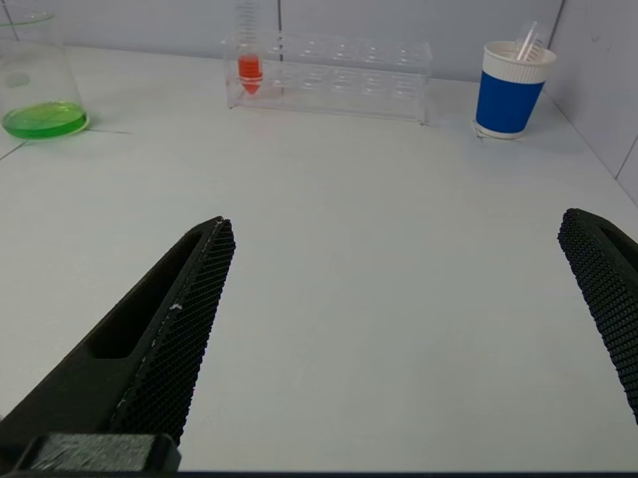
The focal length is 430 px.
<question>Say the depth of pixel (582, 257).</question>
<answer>0.105 m</answer>
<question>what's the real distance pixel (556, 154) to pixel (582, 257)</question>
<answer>0.417 m</answer>
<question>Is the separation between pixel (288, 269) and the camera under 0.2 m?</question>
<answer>No</answer>
